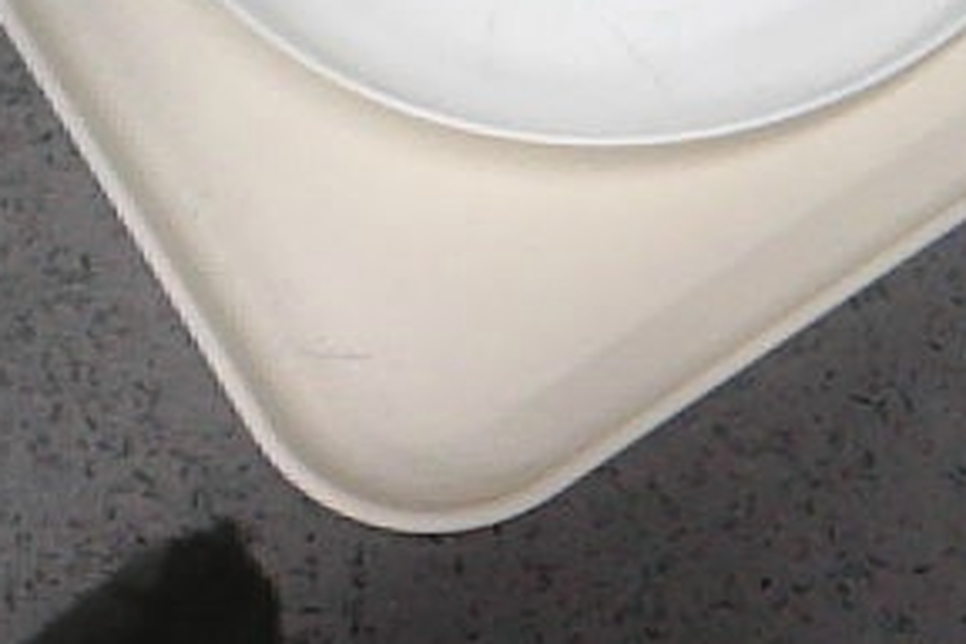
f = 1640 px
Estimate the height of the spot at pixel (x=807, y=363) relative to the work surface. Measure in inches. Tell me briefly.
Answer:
Relative to the work surface, the height of the spot at pixel (x=807, y=363) is 0.0 inches.
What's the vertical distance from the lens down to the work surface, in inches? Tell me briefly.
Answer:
The lens's height over the work surface is 10.4 inches.
